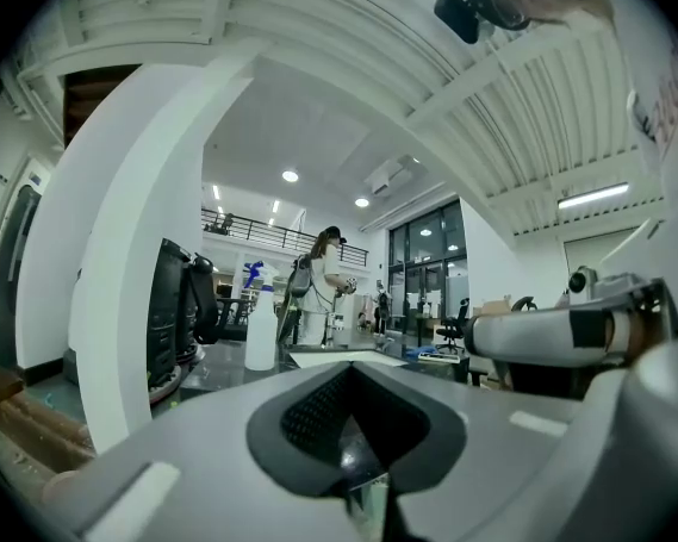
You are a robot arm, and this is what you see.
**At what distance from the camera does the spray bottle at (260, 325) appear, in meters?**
Close to 0.42 m.

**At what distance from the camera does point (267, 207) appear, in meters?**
Close to 7.07 m.

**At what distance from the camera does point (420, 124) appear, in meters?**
Close to 1.27 m.

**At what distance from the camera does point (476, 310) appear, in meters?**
Close to 3.42 m.

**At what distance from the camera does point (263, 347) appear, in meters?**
Close to 0.41 m.

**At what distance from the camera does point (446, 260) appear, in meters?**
Close to 4.72 m.

